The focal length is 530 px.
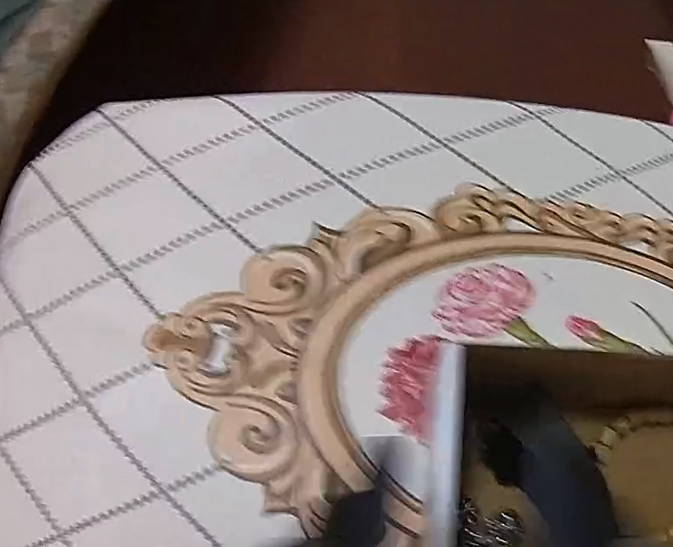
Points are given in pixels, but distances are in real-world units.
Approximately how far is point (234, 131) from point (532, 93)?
2.589ft

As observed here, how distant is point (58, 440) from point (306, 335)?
0.14 m

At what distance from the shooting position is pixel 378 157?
288 mm

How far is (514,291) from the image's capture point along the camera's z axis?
0.25 meters

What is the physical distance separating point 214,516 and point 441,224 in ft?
0.58

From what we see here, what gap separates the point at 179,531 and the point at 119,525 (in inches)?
1.22

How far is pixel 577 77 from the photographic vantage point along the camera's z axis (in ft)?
3.08

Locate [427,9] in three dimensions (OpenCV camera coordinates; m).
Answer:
(0.170, -0.577, 1.040)

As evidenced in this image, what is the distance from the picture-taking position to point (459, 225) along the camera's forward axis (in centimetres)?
26.5

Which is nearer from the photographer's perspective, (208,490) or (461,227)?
(208,490)

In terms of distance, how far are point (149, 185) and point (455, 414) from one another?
22.1 centimetres

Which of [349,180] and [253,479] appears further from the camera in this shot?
[349,180]

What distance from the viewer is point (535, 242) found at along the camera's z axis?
258mm

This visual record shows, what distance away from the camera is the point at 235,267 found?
0.26 meters

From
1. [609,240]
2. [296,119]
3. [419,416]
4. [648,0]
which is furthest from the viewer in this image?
[648,0]

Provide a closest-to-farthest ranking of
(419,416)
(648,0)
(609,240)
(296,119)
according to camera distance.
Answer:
1. (419,416)
2. (609,240)
3. (296,119)
4. (648,0)

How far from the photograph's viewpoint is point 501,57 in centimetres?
96.3

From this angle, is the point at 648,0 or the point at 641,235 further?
the point at 648,0

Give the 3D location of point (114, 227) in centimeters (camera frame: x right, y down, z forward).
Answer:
(-12.7, -2.7, 28.1)

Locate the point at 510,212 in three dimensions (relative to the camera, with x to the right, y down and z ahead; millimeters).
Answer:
(90, -33, 267)

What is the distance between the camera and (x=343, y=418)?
0.740ft

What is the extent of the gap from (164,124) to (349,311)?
173 millimetres

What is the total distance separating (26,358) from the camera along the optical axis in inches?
9.83
